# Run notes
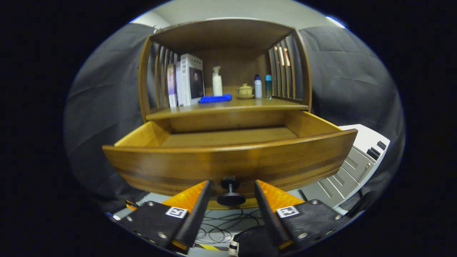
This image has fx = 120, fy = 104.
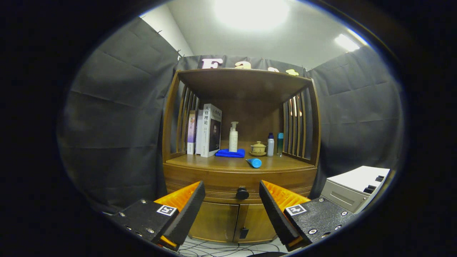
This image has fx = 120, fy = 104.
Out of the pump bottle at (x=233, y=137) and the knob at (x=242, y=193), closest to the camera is the knob.
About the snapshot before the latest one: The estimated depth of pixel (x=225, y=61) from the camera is 53.9 cm.
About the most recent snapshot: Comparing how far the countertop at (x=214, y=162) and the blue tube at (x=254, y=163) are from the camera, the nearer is the blue tube.
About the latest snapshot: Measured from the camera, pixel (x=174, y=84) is 35.1 cm away.
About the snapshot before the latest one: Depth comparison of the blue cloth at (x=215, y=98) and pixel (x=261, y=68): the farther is pixel (x=261, y=68).
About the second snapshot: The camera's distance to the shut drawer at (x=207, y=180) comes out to 32.0 cm.
